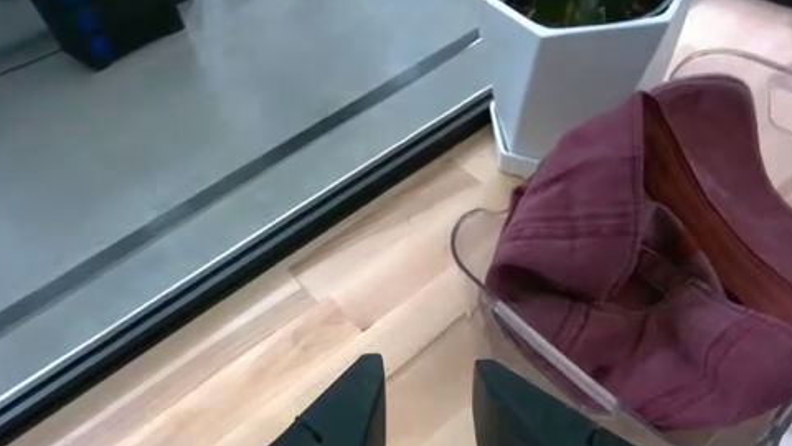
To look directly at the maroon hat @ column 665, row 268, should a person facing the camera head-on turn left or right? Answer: left
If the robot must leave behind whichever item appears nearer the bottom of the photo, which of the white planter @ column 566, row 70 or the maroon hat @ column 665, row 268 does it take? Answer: the white planter
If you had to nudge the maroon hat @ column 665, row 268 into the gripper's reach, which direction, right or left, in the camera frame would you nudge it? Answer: left
